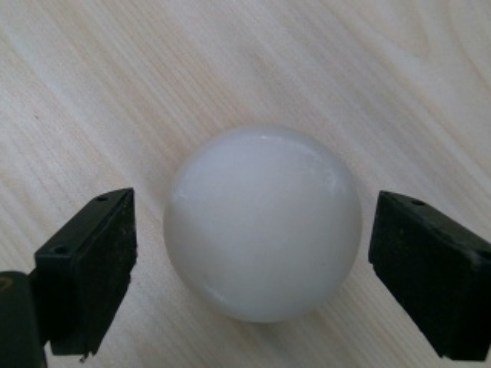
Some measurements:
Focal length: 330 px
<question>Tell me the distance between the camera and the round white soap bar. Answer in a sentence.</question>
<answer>The estimated depth of the round white soap bar from the camera is 0.102 meters.</answer>
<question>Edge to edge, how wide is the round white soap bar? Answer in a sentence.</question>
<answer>The round white soap bar is approximately 0.061 meters in width.</answer>
